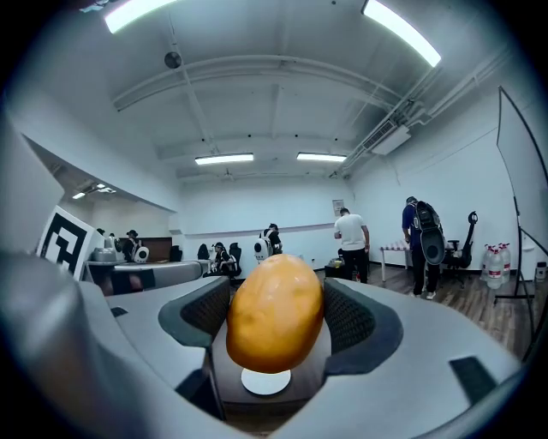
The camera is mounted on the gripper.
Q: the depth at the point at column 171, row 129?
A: Approximately 7.2 feet.
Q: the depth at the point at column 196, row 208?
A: Approximately 13.2 feet.
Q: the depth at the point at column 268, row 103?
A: Approximately 6.9 feet.
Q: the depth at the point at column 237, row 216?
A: Approximately 13.5 feet.
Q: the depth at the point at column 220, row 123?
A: Approximately 7.9 feet.
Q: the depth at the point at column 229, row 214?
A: Approximately 13.4 feet.
